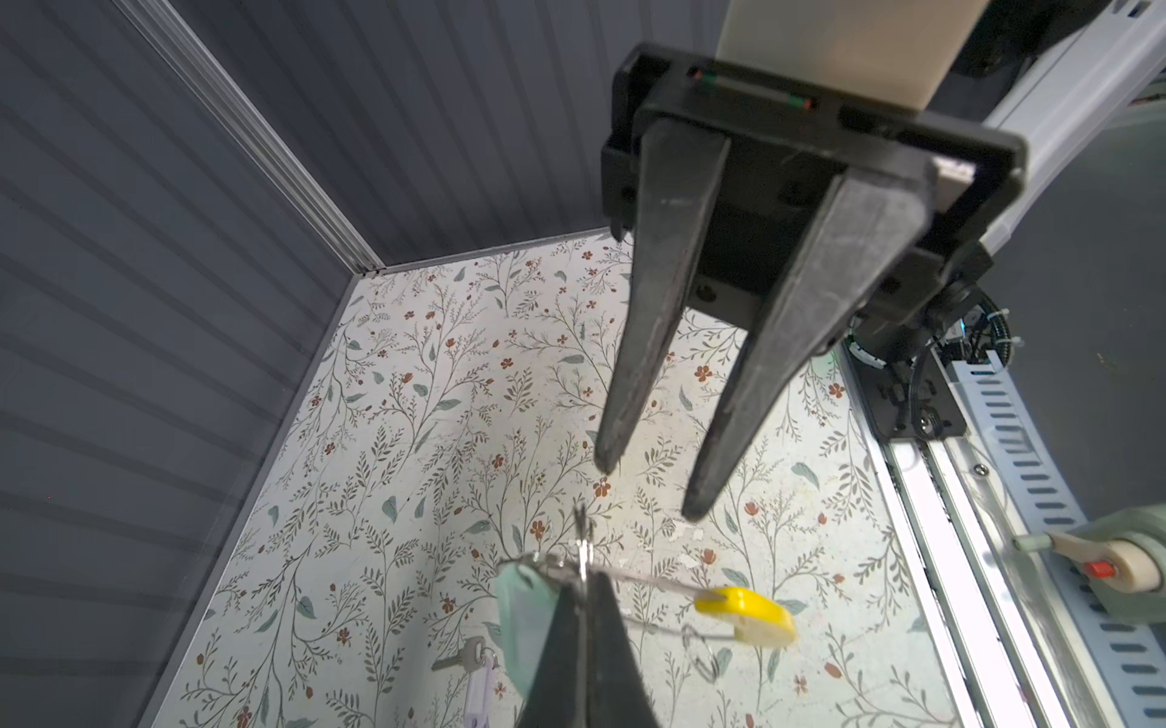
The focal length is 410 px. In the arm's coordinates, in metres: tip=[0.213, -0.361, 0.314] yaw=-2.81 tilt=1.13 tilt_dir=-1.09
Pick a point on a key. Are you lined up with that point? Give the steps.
Key: pixel (467, 658)
Where the gripper would land, going straight down: (688, 664)
Offset right in the image ≈ -0.193 m
Offset up in the image ≈ 0.007 m
Image right, in the arm's axes = (cos(yaw), sin(yaw)) = (cos(-2.81), sin(-2.81)) = (-0.946, -0.326)
Image up, in the arm's axes = (-sin(yaw), cos(yaw)) = (0.326, -0.946)
Move = offset right × image right + offset up × image up = -0.193 × (-0.946, -0.326) + 0.007 × (0.326, -0.946) = (0.185, 0.056) m
Goal = tip + move = (0.213, -0.361) + (0.185, 0.056) = (0.398, -0.305) m
Distance to move = √(0.185² + 0.056²) = 0.193 m
Lined up (within 0.02 m)? 0.193 ≥ 0.02, so no
